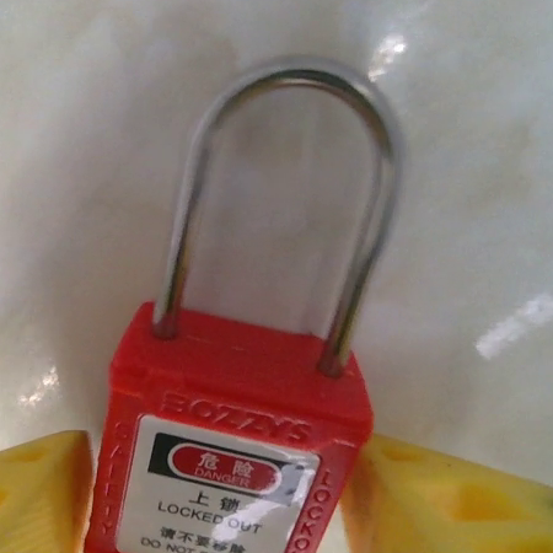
Give me the in-plane correction for aiming the gripper at the padlock @ (234,439). Reply in plain English. Before approaching the padlock @ (234,439), the arm must first move 0.1 inches right and 0.8 inches up.
From the tips of the fingers, how far is it to the shackle @ (325,75)? Reply in plain English. The gap from the gripper tips to the shackle @ (325,75) is around 2.7 inches.
